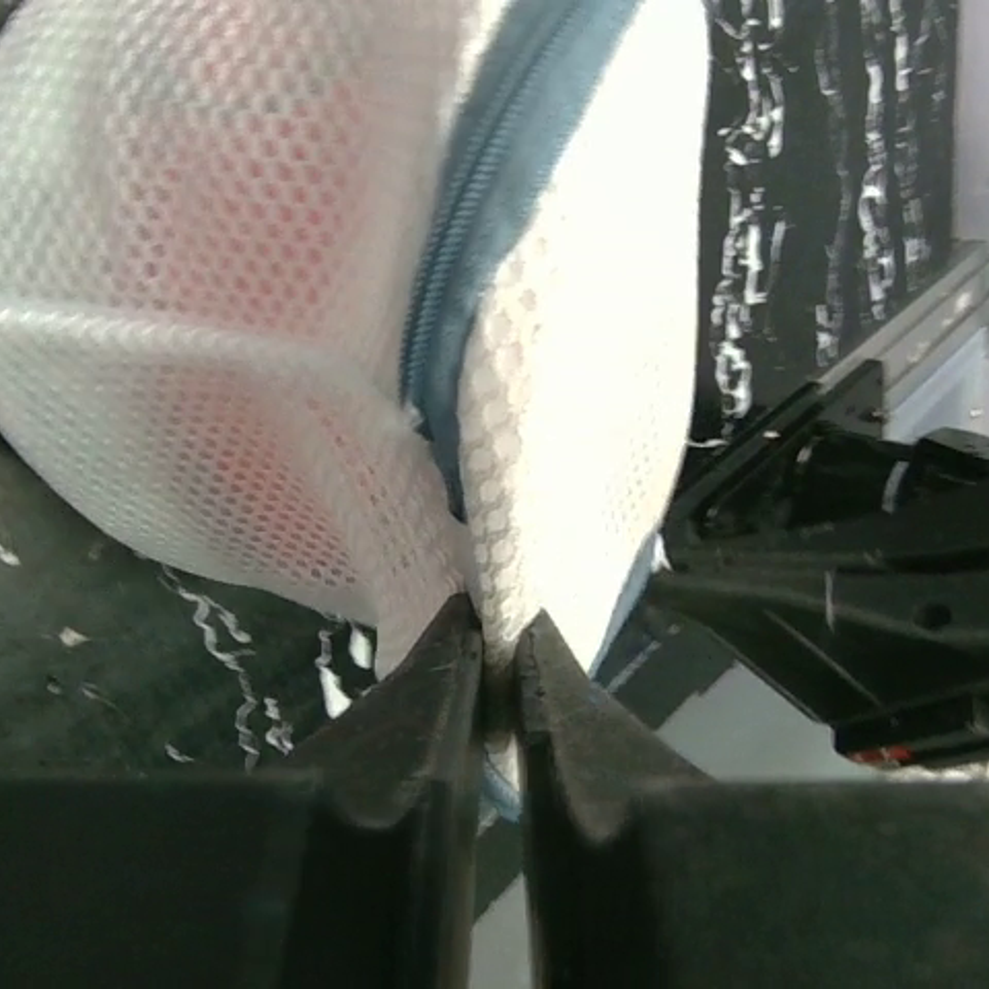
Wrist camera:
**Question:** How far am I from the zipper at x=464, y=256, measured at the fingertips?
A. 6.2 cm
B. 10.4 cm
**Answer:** A

